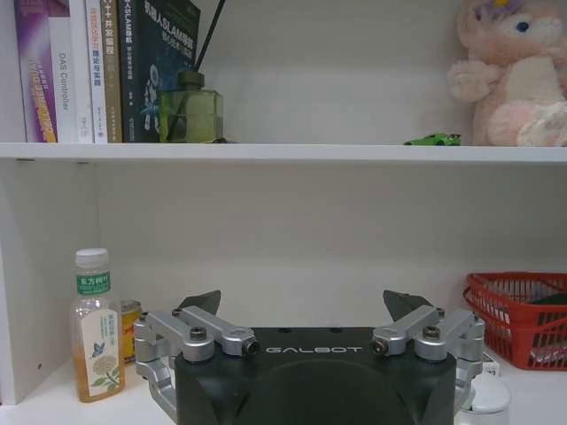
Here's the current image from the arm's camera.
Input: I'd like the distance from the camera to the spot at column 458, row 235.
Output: Approximately 69.5 cm
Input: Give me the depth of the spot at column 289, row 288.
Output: Approximately 70.0 cm
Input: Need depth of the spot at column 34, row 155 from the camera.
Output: Approximately 44.7 cm
